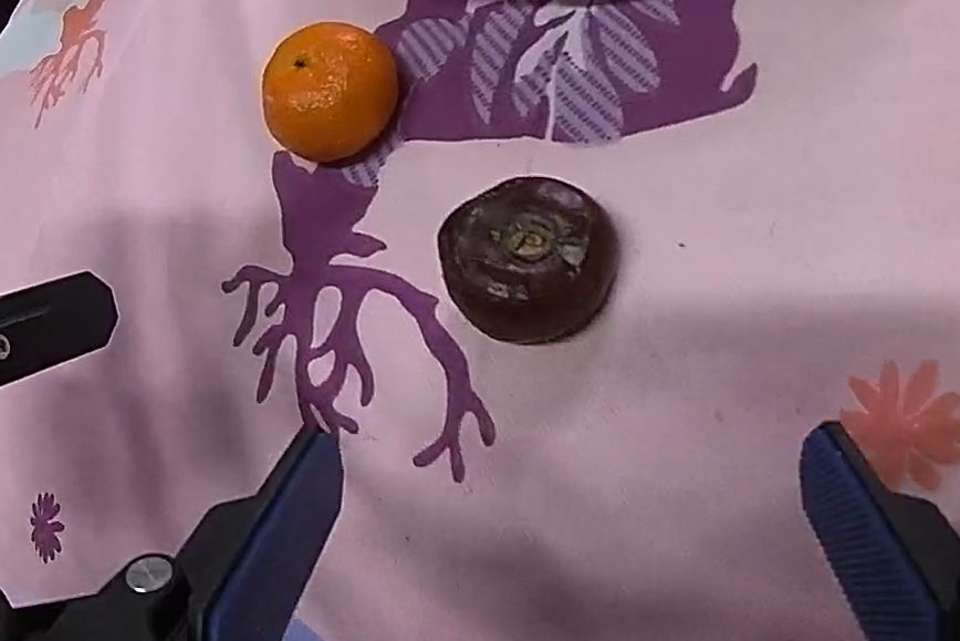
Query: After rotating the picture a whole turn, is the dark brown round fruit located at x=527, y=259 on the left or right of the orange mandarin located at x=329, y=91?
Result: Right.
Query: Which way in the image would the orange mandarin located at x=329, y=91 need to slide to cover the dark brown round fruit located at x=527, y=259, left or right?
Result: Right.
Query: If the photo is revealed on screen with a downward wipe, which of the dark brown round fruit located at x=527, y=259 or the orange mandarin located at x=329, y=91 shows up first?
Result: The orange mandarin.
